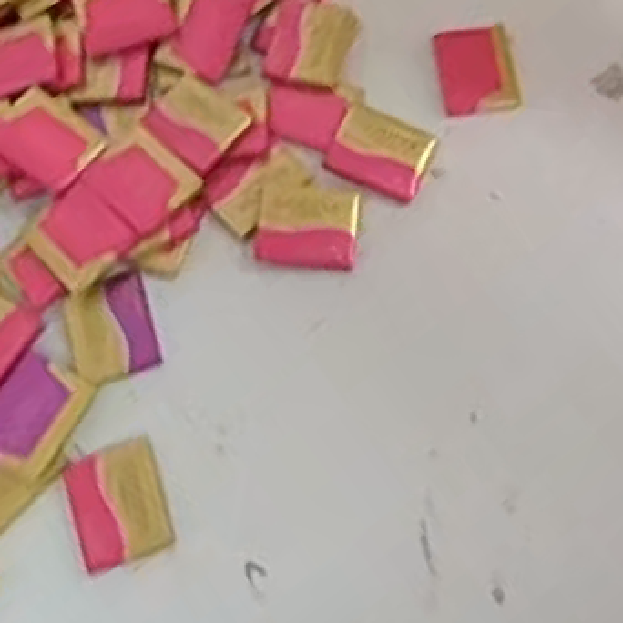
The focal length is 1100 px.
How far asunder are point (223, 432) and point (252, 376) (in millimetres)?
23

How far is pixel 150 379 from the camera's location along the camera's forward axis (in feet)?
1.410

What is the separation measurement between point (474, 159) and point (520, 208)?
2.8cm

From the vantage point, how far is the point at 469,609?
1.308ft

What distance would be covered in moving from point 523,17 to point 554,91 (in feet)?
0.127

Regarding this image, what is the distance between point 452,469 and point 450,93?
0.153 metres

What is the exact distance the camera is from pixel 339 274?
0.435m

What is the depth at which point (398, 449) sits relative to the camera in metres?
0.416

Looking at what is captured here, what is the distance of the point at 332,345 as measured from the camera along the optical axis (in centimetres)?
42.8

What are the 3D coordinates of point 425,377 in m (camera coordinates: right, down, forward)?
(0.044, 0.024, 0.423)

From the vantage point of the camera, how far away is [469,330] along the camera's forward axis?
42.7cm

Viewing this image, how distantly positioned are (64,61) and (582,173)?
220 millimetres

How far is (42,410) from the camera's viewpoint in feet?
1.387

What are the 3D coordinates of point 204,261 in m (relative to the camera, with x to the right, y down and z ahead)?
(-0.042, -0.021, 0.440)

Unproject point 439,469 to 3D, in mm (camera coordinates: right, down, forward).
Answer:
(48, 57, 412)

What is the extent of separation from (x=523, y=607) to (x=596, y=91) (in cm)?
20.7

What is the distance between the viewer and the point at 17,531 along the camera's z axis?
413 mm

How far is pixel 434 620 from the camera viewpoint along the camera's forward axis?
39.8 centimetres
